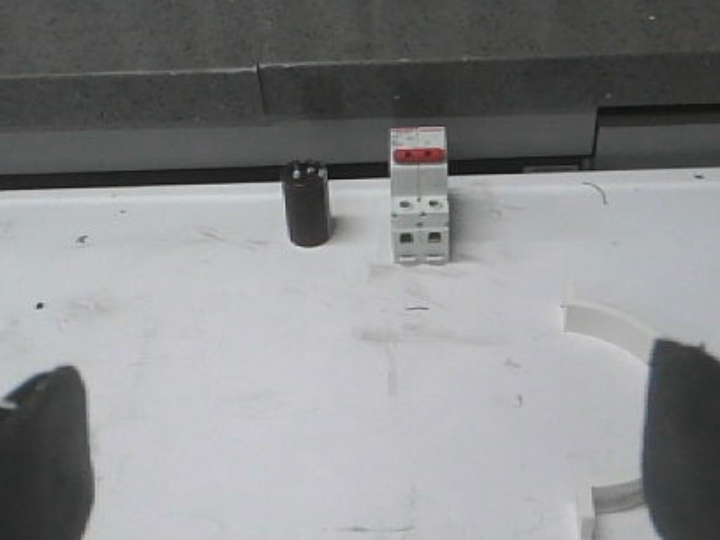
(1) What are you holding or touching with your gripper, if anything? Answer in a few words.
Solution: Nothing, the gripper is empty.
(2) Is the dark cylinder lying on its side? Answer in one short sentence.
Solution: No, the dark cylinder is standing upright.
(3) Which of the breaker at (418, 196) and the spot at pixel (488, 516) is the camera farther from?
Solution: breaker at (418, 196)
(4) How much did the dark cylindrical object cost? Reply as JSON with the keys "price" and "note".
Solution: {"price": null, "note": "I can't tell the price from the photo."}
